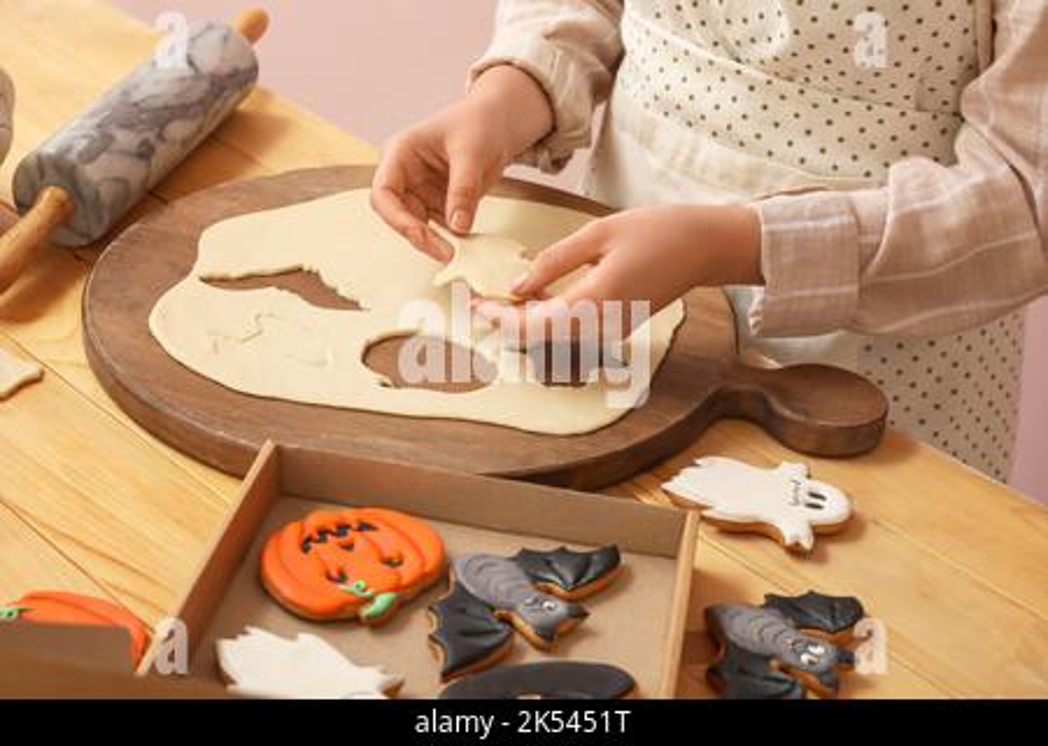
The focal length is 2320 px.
The true length of the wooden cutting board located at (434, 441), not its pixel size, is forty-two centimetres.
Looking through the camera, the ghost-shaped cookie located at (762, 500) is about one hundred fifteen centimetres away.
Out of the wooden cutting board located at (434, 441) and the decorated cookie located at (543, 681), the one further from the camera is the wooden cutting board.
For the rolled dough located at (387, 311) versus the pumpkin-shaped cookie located at (350, 562), the deeper object is the rolled dough.
Between the ghost-shaped cookie located at (762, 500) and the rolled dough located at (387, 311), the one that would be longer end to end is the rolled dough.
